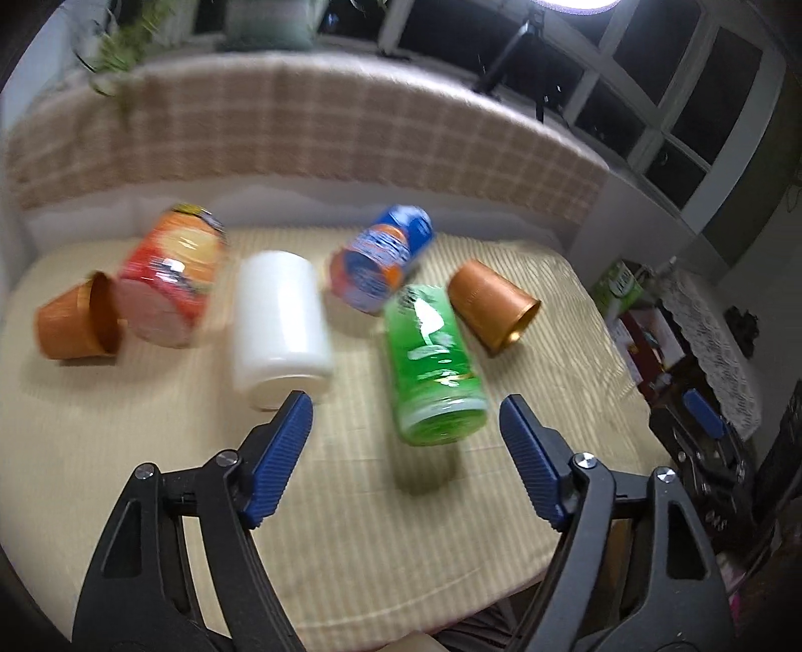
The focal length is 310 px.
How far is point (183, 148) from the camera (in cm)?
22.0
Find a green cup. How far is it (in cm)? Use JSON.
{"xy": [431, 366], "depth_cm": 20.5}
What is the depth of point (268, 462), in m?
0.075
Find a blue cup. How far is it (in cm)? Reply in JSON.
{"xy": [381, 259], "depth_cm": 25.2}
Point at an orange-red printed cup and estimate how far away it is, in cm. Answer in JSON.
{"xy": [171, 281], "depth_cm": 16.5}
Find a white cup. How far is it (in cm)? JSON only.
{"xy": [278, 319], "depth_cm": 17.9}
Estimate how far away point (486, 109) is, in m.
0.290
